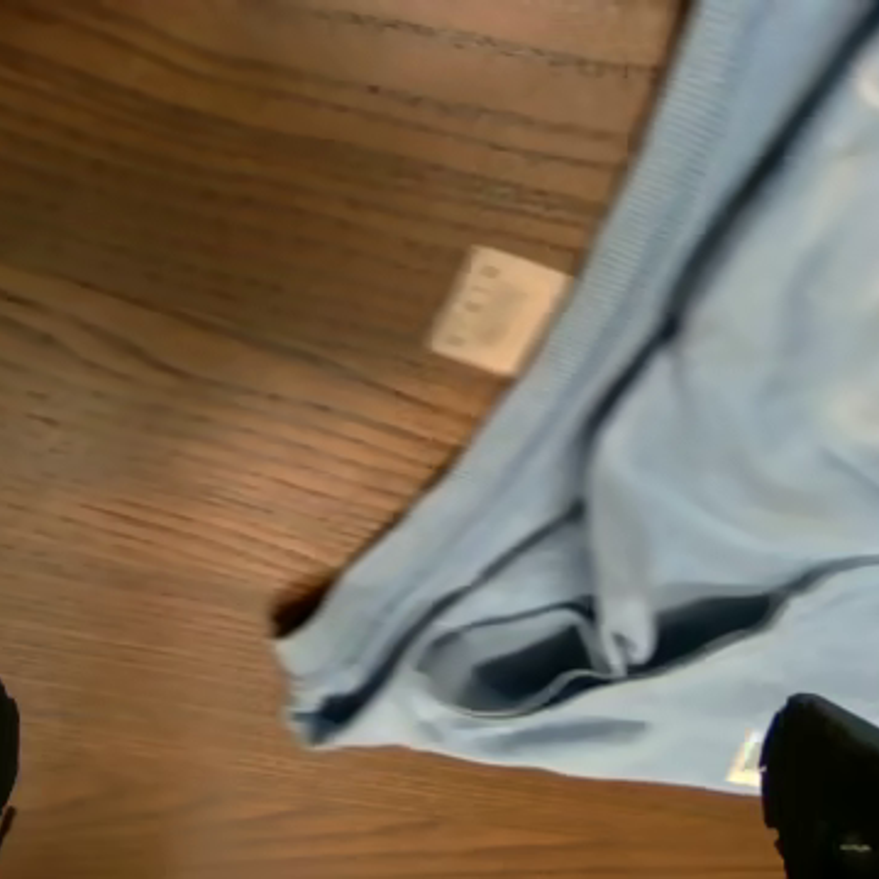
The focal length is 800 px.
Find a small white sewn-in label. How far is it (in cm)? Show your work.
Location: (509, 291)
Edges: (475, 364), (522, 260)
Apparent size = √((522 - 475)² + (364 - 260)²) = 114 px
Actual size ≈ 2.6 cm
Distance from the camera = focal length · actual size / apparent size = 800 · 2.6 / 114 = 18.2 cm
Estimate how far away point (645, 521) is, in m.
0.214
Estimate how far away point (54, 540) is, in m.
0.197
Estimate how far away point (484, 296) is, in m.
0.175
